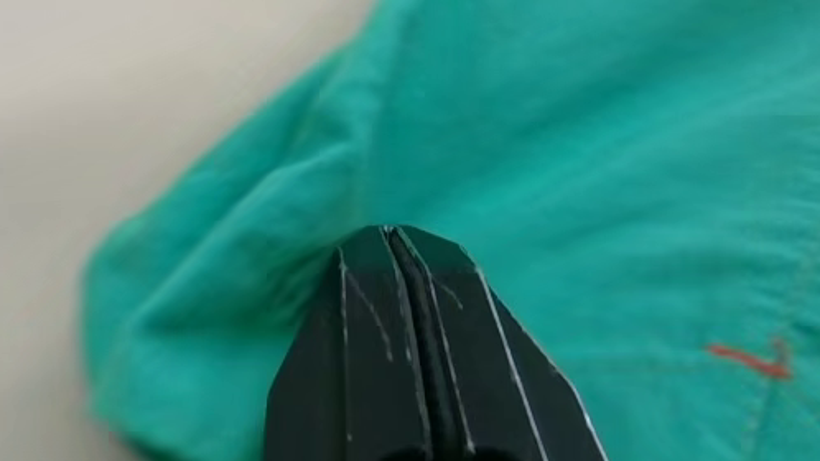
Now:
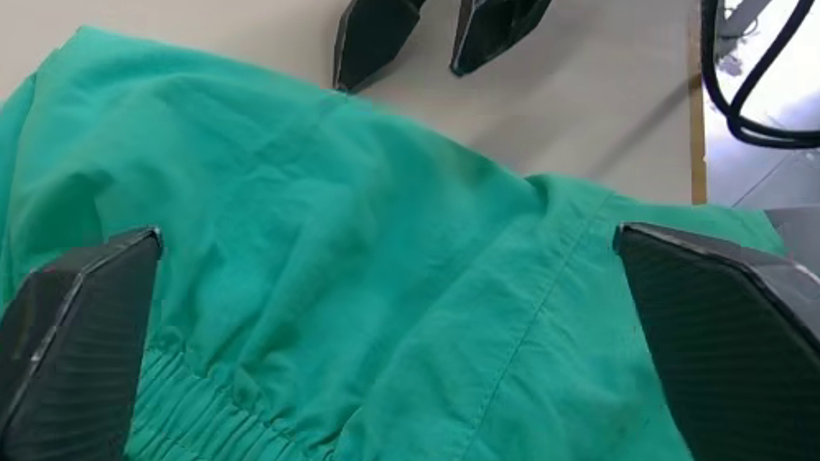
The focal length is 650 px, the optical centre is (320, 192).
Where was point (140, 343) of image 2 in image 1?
on the gripper
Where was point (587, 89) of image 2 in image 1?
out of view
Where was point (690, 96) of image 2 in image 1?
out of view
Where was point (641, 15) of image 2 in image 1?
out of view
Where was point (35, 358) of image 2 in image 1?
on the gripper
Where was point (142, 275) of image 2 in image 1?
on the gripper
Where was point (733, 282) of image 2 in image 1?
on the gripper
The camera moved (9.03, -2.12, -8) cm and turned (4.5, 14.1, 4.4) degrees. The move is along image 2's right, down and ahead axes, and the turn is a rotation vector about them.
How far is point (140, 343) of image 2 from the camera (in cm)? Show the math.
Match in image 1: it moves with the camera, so can't triangulate
Depth by eye: about 9.2 cm
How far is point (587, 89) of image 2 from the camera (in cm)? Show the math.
Match in image 1: out of view, so can't triangulate
Depth by eye: about 26.5 cm
